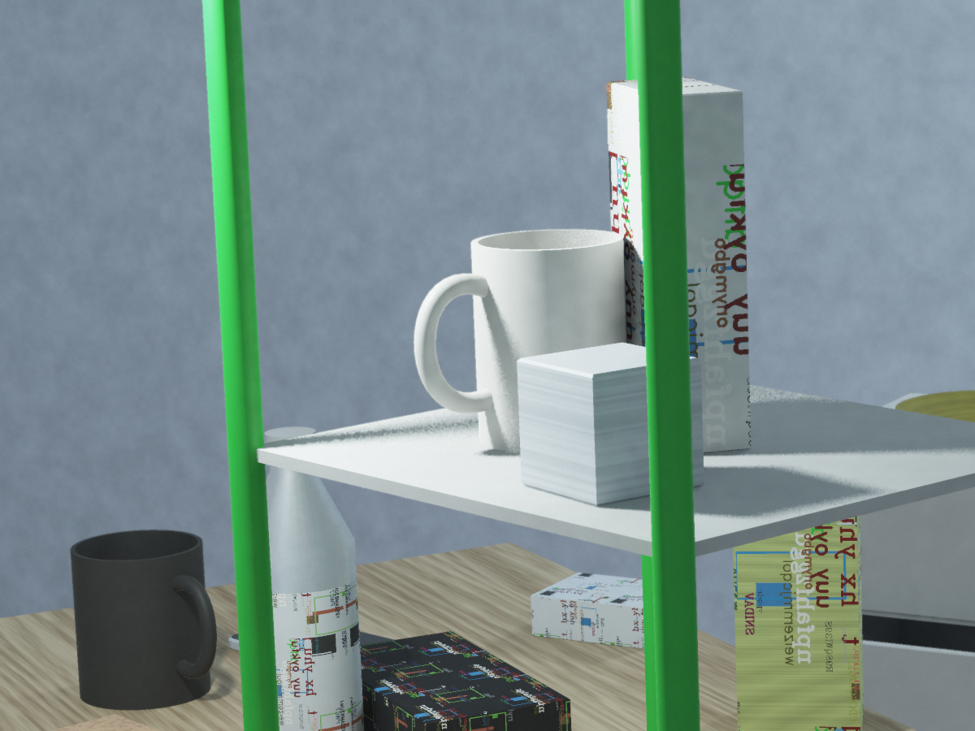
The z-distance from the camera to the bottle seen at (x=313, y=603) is 1.7 meters.
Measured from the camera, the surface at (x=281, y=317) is 5.1 meters away.
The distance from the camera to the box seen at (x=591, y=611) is 2.0 meters.
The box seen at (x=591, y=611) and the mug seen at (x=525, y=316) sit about 0.7 meters from each other.
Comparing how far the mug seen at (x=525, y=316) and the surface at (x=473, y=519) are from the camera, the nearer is the mug seen at (x=525, y=316).
